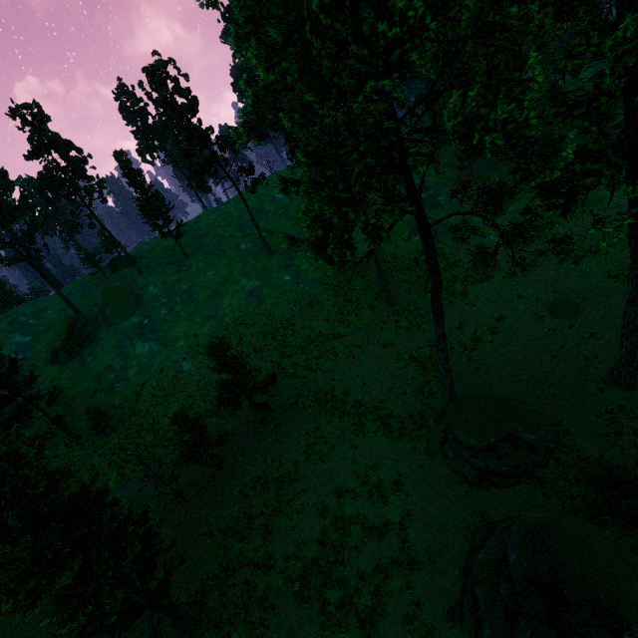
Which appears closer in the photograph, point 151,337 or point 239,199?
point 151,337

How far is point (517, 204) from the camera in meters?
36.3

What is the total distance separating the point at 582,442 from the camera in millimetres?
16953

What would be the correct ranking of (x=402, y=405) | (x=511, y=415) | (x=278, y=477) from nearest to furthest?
(x=511, y=415) → (x=278, y=477) → (x=402, y=405)

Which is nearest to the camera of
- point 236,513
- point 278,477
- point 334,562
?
point 334,562

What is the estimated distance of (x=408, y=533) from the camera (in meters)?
16.8

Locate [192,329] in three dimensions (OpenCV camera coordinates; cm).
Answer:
(-1566, 130, 3962)

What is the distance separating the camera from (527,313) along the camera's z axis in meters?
25.2

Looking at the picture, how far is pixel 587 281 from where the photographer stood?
25.0m

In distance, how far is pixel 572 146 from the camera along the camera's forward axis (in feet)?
24.6

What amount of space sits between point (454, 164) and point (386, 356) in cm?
3710

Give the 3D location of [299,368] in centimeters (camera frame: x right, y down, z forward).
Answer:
(-189, 481, 3108)

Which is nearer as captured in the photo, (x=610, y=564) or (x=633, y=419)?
(x=610, y=564)

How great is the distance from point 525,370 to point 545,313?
19.1ft

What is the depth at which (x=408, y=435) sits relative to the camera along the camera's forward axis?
69.9 ft

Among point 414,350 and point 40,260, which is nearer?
point 414,350

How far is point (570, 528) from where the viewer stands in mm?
11859

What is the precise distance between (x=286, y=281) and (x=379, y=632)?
33828 millimetres

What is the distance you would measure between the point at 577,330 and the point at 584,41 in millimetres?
18682

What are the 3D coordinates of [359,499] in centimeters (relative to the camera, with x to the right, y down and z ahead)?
(239, 1072, 1891)

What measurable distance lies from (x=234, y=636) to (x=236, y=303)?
1231 inches

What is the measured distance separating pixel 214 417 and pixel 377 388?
15.1m

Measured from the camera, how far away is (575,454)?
54.3ft
